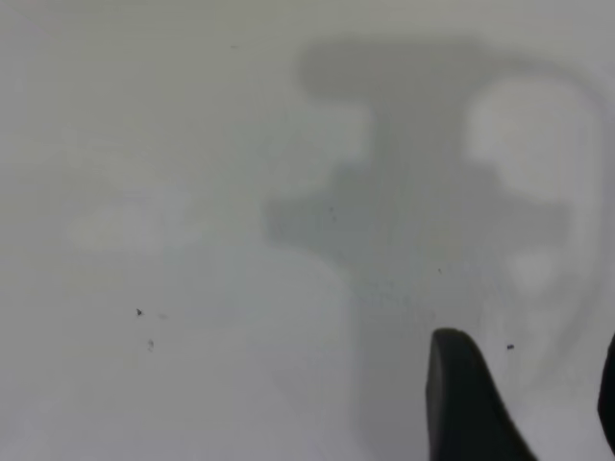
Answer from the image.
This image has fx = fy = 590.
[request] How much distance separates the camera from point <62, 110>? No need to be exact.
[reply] In this image, the depth of point <62, 110> is roughly 0.33 metres.
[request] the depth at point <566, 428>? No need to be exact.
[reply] The range from the camera to point <566, 428> is 0.33 metres.
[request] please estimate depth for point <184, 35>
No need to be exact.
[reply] The distance from the camera to point <184, 35> is 0.31 metres.
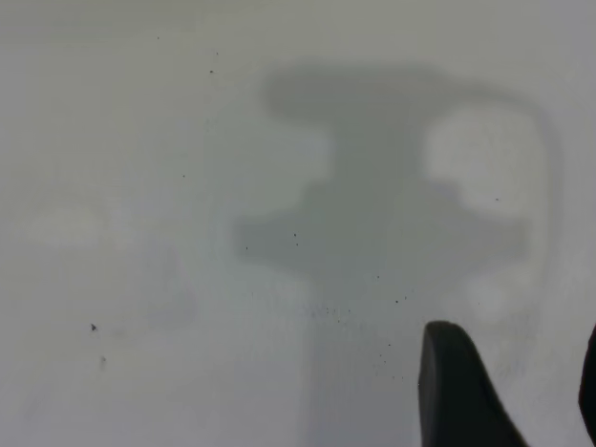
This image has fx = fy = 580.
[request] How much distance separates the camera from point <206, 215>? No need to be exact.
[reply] In this image, the depth of point <206, 215> is roughly 0.33 metres.
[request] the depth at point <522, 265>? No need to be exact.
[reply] The range from the camera to point <522, 265> is 0.32 metres.
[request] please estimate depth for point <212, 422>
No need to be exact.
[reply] The distance from the camera to point <212, 422> is 0.35 metres.
